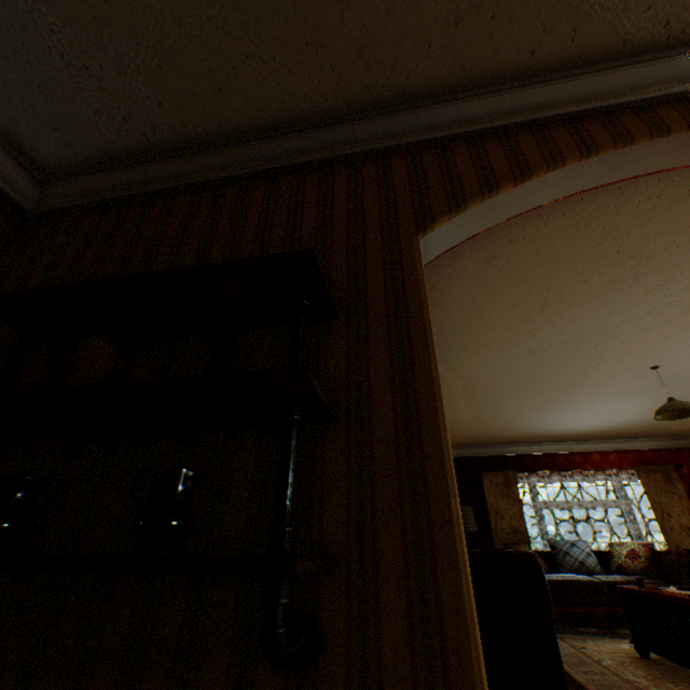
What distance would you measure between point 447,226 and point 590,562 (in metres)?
7.37

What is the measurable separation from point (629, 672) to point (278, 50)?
5.86 metres

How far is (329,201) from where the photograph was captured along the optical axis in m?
1.82

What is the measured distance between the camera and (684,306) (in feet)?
11.5

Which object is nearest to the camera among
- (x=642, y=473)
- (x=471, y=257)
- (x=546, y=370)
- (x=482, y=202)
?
(x=482, y=202)

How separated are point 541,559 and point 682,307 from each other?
516cm

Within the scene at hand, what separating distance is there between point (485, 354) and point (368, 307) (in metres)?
3.41

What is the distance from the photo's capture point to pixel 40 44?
1.70 metres

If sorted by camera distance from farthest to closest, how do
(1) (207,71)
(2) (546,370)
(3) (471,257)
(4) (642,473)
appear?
(4) (642,473) → (2) (546,370) → (3) (471,257) → (1) (207,71)

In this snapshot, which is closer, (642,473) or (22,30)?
(22,30)

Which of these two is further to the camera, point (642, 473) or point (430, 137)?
point (642, 473)

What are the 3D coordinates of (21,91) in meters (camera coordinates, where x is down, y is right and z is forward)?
(-1.38, -1.76, 1.87)

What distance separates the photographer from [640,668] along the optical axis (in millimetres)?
3480

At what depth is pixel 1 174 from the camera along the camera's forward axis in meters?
2.13

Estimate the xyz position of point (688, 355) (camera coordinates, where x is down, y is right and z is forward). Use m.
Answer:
(0.13, 4.37, 4.39)

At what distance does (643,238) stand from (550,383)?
2848mm

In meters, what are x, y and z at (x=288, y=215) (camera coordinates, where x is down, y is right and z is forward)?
(-0.69, -0.30, 1.83)

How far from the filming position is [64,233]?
2.16 metres

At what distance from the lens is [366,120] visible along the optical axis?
6.41 ft

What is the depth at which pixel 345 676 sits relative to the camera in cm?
86

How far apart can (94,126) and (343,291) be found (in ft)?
6.18

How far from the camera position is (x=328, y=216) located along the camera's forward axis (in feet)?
5.79

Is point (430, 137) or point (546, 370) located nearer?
point (430, 137)
